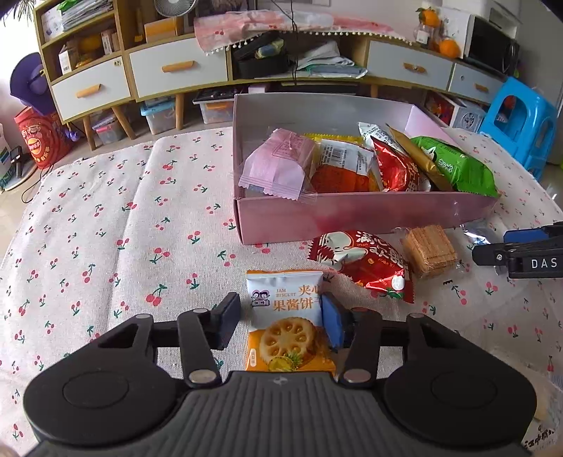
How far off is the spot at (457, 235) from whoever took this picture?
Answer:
approximately 199 mm
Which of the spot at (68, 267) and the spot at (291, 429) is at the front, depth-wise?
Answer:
the spot at (291, 429)
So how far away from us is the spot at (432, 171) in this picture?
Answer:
approximately 175 mm
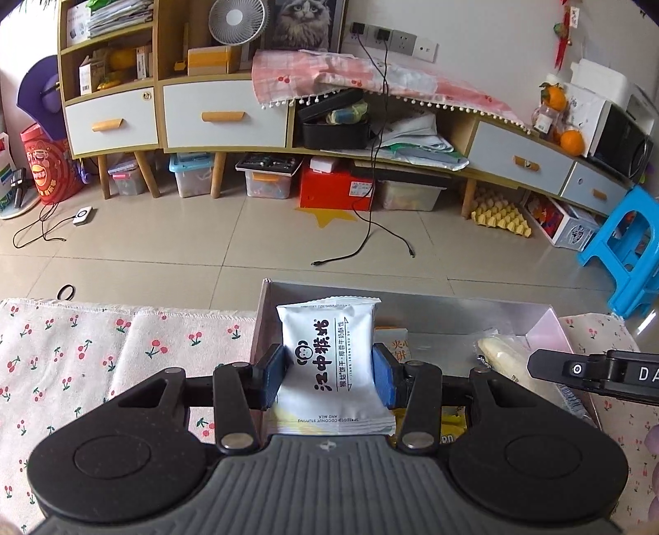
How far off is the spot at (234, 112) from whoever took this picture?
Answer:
approximately 677 mm
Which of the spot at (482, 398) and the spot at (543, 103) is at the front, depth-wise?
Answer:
the spot at (482, 398)
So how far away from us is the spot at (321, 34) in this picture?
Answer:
approximately 722 mm
